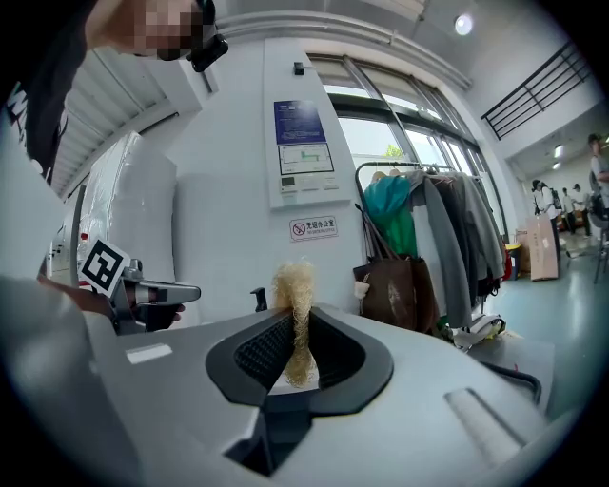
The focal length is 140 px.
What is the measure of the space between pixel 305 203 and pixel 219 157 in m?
0.628

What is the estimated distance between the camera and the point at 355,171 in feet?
2.498

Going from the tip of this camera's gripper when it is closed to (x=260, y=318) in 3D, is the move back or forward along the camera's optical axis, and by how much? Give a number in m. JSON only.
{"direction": "back", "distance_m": 0.022}

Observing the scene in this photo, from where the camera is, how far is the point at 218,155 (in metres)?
0.746

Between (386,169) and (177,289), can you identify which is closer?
(177,289)

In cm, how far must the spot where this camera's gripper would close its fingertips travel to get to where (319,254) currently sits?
62.8

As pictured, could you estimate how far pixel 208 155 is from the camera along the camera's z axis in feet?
2.428

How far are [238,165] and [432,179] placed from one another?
101.2cm

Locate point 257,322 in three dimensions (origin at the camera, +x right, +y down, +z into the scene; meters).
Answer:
(-0.028, 0.050, 0.076)

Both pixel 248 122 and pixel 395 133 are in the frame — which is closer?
pixel 248 122

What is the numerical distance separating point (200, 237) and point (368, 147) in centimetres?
159.3

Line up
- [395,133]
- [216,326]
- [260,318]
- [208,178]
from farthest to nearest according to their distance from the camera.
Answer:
[395,133], [208,178], [260,318], [216,326]

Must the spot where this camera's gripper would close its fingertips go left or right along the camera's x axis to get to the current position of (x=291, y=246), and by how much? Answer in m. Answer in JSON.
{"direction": "left", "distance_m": 0.061}

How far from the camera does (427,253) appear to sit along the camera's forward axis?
0.516 metres

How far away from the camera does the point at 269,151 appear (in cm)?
73.8

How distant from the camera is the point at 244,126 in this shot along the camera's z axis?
780 millimetres

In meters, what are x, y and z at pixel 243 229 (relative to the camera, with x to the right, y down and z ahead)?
(-0.321, -0.050, 0.710)

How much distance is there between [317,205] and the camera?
0.761 meters

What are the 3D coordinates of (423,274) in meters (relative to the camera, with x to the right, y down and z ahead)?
(0.377, 0.112, 0.375)

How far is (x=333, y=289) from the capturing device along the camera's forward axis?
2.318 ft

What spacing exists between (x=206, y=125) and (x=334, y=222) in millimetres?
1152

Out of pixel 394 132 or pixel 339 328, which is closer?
pixel 339 328

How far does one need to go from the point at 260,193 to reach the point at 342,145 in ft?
1.892

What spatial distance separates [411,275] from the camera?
397 millimetres

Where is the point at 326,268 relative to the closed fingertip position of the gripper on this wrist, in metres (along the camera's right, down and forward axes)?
(0.118, 0.097, 0.614)

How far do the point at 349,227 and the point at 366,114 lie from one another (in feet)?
4.780

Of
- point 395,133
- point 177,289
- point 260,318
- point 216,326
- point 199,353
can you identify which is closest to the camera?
point 199,353
